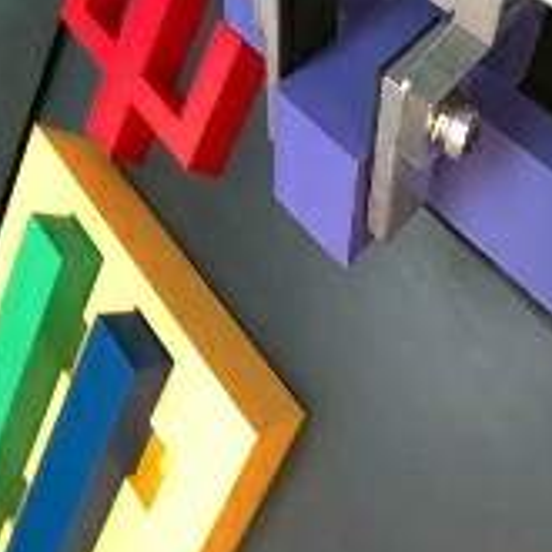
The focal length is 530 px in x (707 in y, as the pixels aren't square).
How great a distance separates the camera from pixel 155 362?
0.946 feet

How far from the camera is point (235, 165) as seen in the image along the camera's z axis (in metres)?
0.341

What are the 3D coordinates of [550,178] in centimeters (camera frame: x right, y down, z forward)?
(7.1, -1.9, 13.0)

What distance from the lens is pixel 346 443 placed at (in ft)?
0.979

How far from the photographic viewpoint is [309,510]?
311 millimetres

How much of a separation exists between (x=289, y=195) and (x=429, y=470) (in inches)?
6.60

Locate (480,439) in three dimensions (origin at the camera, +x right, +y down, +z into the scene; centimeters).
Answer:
(10.3, 6.2, 25.9)

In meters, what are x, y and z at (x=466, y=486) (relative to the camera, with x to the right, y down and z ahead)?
(0.097, 0.081, 0.262)

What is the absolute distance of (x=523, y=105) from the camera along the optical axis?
0.142m

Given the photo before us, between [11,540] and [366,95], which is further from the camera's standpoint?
[11,540]

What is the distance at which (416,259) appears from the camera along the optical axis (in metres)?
0.277

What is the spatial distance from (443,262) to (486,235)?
0.396 feet

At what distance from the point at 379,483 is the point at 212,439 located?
0.306 ft

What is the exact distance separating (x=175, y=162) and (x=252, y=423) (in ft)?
0.534

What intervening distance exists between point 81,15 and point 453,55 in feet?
1.098

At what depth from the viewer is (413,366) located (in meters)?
0.278

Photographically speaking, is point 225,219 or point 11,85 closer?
point 225,219

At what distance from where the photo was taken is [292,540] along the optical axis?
31.7 cm

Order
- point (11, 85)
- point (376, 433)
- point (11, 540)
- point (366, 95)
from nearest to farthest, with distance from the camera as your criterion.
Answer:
1. point (366, 95)
2. point (376, 433)
3. point (11, 540)
4. point (11, 85)

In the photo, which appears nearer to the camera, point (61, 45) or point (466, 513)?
point (466, 513)

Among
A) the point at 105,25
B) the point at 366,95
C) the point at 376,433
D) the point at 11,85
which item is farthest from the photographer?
the point at 11,85

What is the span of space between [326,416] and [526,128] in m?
0.195

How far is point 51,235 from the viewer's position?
31.7 centimetres
